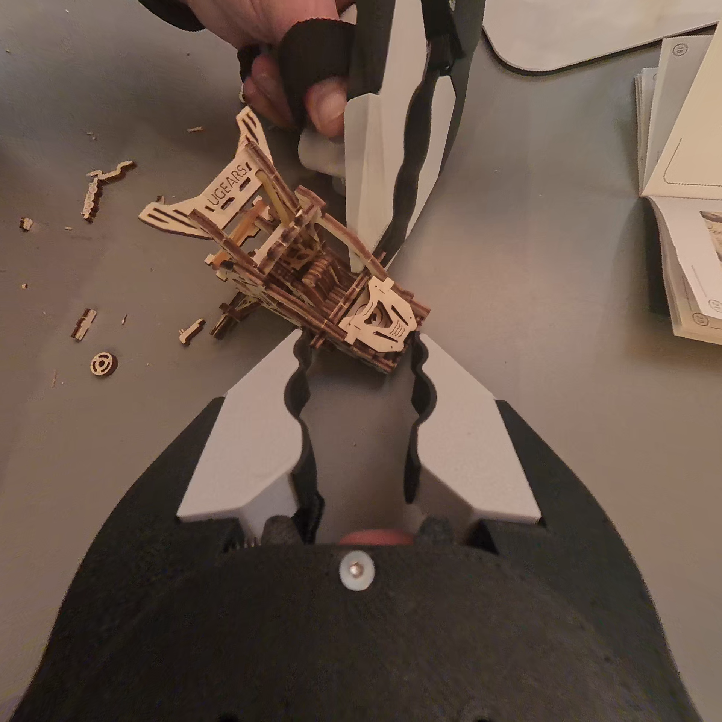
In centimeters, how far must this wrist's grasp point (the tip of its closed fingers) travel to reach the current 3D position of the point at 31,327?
20.1

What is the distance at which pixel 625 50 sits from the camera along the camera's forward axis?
0.626 ft

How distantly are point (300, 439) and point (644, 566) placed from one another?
0.151 m

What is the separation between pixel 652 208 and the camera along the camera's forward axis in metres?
0.162

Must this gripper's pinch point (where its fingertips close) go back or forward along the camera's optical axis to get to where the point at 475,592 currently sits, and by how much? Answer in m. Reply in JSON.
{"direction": "back", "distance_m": 0.105}

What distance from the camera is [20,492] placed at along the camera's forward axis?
0.156m

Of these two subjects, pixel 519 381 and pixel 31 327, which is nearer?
pixel 519 381

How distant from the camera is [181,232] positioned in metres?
0.107

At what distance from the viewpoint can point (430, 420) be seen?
8.4 centimetres

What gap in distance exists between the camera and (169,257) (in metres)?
0.186

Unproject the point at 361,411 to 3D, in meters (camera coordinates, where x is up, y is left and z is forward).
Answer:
(-0.025, 0.000, 0.150)

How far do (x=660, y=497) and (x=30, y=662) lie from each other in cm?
28.4

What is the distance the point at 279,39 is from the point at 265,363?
0.138 m

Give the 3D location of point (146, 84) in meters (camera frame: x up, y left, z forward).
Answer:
(0.210, 0.163, 0.230)

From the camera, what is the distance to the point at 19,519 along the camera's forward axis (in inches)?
6.01

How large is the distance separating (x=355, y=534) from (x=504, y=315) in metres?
0.128

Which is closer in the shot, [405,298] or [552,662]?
[552,662]

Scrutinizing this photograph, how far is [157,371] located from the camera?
0.548ft

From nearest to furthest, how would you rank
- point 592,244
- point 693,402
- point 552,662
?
point 552,662
point 693,402
point 592,244

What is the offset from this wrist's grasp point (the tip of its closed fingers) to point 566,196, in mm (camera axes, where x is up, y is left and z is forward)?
(77, -114, 17)

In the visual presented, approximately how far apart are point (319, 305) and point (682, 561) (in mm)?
181

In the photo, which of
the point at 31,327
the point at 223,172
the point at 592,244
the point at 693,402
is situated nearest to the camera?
the point at 223,172

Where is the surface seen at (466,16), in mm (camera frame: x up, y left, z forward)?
(157, -48, 138)

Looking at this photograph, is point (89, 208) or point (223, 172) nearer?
point (223, 172)

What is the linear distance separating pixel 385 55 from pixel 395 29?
0.40 inches

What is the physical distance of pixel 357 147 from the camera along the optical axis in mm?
120

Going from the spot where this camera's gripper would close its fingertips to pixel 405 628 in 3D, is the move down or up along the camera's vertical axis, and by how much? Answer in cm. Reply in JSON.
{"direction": "down", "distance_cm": 5.3}
